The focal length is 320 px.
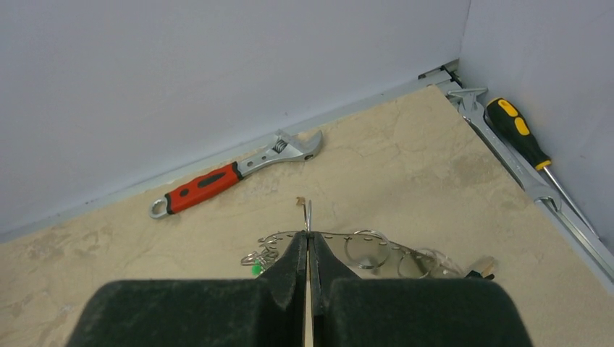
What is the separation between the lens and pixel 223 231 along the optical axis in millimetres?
387

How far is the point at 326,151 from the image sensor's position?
1.383ft

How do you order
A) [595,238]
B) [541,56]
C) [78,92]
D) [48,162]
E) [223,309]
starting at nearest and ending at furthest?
[223,309]
[595,238]
[541,56]
[78,92]
[48,162]

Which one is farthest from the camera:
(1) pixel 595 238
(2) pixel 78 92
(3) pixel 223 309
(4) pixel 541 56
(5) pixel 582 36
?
(2) pixel 78 92

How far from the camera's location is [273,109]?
457 mm

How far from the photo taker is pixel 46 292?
397 mm

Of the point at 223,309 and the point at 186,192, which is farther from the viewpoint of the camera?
the point at 186,192

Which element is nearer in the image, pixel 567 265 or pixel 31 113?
pixel 567 265

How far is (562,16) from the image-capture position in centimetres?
28.5

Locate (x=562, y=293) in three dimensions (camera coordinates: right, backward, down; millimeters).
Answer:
(217, -271, 101)

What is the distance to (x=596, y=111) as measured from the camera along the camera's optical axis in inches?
11.20

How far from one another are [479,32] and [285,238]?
364 millimetres

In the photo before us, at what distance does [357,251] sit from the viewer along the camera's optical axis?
12.89 inches

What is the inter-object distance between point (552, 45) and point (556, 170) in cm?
13.6

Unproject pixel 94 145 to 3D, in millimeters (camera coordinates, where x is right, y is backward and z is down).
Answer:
(-299, -425, -44)

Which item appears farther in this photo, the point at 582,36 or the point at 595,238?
the point at 595,238

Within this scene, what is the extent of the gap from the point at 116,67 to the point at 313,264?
372mm

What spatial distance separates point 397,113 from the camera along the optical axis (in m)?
0.43

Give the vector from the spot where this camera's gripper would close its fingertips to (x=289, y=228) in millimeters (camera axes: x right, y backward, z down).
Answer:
(-26, -220, 33)

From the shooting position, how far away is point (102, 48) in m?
0.34

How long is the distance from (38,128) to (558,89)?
0.60 meters

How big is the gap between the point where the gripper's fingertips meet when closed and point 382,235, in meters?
0.21

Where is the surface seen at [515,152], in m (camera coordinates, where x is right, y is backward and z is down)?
(0.243, -0.374, -0.030)

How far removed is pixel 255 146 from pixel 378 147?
17.7 centimetres

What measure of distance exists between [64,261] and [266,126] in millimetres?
331

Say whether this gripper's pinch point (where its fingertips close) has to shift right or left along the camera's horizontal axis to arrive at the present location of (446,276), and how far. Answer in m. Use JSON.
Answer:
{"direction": "right", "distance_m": 0.129}

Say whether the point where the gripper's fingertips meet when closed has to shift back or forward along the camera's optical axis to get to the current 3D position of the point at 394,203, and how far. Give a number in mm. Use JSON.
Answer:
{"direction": "forward", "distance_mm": 208}
